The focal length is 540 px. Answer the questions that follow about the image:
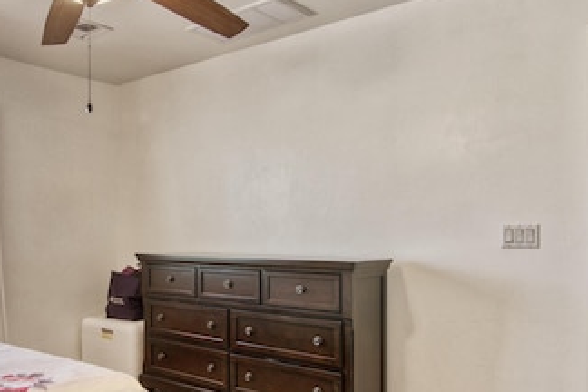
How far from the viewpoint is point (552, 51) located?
123 inches

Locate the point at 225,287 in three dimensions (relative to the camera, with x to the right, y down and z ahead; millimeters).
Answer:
(-447, 590, 3439)

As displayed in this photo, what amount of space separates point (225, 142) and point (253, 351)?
65.0 inches

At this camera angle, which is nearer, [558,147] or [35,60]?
[558,147]

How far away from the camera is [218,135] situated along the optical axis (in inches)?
167

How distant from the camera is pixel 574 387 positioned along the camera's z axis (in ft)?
9.63

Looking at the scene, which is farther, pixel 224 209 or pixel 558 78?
pixel 224 209

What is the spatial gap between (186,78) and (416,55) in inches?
72.8

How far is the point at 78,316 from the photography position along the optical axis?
4302 millimetres

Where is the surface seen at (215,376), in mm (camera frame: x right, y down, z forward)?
(-519, 1174, 3434)

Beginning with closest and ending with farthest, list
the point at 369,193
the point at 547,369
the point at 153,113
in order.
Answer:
the point at 547,369 → the point at 369,193 → the point at 153,113

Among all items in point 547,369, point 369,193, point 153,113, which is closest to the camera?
point 547,369

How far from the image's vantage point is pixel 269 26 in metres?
3.64

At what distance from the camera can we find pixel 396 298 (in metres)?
3.41

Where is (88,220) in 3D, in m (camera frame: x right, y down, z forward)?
(-1.79, 0.21, 4.47)

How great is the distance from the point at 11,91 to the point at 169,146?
1.32 metres

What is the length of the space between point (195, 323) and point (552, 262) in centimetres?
205

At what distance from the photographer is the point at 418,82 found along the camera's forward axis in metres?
3.46

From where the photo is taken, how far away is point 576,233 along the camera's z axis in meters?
2.99

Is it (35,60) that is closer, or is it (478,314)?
(478,314)

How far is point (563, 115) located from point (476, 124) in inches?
15.5

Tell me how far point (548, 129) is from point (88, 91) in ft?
11.2

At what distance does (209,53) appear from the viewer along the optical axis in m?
4.15
